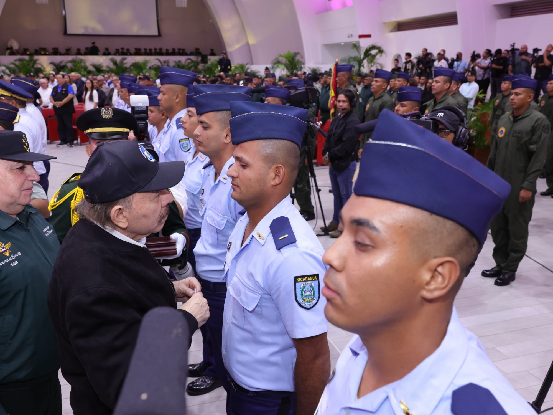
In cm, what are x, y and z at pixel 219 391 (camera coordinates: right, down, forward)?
(-37, 119, 309)

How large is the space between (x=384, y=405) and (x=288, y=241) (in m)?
0.75

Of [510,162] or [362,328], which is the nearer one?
[362,328]

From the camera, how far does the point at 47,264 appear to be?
1868 mm

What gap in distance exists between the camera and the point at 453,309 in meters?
1.02

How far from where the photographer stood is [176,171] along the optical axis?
5.79 feet

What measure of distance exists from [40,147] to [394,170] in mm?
5463

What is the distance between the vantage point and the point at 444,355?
93 centimetres

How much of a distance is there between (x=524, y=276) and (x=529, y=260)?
0.48 m

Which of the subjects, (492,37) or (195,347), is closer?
(195,347)

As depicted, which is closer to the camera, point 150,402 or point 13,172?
point 150,402

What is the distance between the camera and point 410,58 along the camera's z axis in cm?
1658

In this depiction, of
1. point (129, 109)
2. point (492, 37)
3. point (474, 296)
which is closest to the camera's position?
point (474, 296)

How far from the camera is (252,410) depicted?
5.76ft

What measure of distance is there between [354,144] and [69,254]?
4.61 meters

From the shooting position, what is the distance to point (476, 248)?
98 cm

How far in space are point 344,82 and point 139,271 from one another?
21.2ft

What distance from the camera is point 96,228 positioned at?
1550mm

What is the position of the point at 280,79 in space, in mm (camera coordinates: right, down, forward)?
(113, -3544, 13456)

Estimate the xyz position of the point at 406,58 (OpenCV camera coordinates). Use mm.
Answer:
(4281, -4936, 16283)

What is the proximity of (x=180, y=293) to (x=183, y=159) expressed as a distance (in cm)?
265

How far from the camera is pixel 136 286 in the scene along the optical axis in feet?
4.88

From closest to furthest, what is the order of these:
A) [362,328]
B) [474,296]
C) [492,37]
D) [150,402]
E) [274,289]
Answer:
[150,402] < [362,328] < [274,289] < [474,296] < [492,37]
